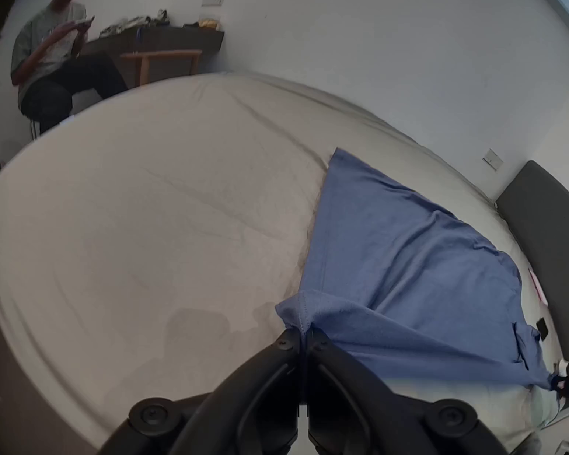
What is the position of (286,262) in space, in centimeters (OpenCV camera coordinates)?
(0.2, 3.8, 22.3)

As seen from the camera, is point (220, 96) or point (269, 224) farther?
point (220, 96)

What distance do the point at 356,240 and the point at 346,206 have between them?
6.9cm

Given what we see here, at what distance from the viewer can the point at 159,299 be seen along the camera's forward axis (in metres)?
0.16

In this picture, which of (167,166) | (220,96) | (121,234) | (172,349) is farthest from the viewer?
(220,96)

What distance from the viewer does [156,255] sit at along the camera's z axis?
0.19 meters

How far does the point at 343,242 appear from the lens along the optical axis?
251 millimetres

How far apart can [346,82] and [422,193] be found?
928mm

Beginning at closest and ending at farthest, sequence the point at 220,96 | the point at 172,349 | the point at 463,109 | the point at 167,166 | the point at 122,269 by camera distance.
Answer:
1. the point at 172,349
2. the point at 122,269
3. the point at 167,166
4. the point at 220,96
5. the point at 463,109

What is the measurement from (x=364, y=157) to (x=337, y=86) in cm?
85.0

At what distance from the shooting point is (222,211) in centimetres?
24.8

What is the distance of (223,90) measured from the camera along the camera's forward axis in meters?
0.62

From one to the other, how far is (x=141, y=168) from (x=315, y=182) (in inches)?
11.02

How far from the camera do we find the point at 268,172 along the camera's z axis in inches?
12.97

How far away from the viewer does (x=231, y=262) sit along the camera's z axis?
206 mm

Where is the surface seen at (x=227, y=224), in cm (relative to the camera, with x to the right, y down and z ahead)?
(-6.5, -0.3, 23.6)

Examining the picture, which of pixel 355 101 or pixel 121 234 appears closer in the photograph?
pixel 121 234

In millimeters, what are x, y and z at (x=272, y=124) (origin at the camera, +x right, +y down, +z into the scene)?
(-34, -256, 484)

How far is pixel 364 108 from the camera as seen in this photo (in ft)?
3.55

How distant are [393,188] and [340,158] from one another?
12.4cm

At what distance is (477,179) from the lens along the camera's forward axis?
103.3 centimetres

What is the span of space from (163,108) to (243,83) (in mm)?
500

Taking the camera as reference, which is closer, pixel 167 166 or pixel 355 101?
pixel 167 166
